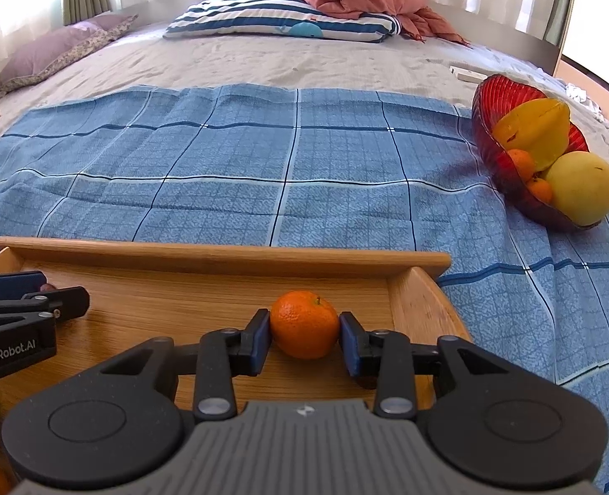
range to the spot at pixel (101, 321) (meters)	0.17
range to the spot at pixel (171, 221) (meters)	0.23
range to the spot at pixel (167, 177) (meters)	0.26
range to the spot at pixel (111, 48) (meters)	0.82
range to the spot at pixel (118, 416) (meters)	0.05
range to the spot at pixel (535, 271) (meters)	0.21
